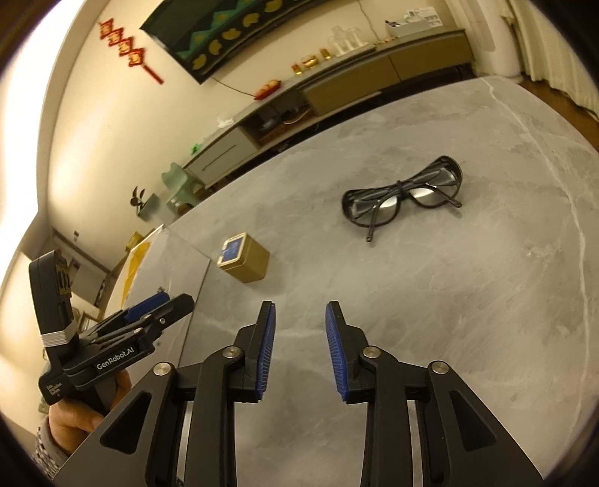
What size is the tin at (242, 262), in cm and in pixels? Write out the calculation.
True size: about 6.5 cm
Edges: (233, 277), (256, 240)
Apparent size = sqrt((256 - 233)^2 + (277 - 240)^2) = 44 px
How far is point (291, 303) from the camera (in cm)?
27.6
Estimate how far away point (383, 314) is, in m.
0.20
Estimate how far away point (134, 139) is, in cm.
167.4
